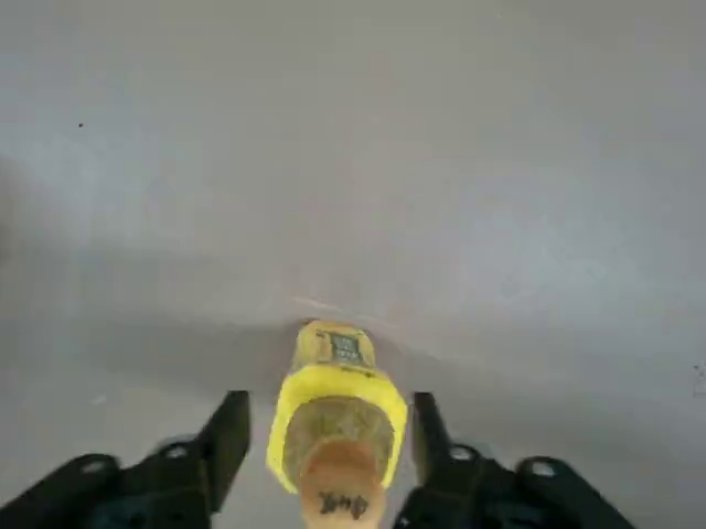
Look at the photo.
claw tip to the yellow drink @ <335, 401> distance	14 mm
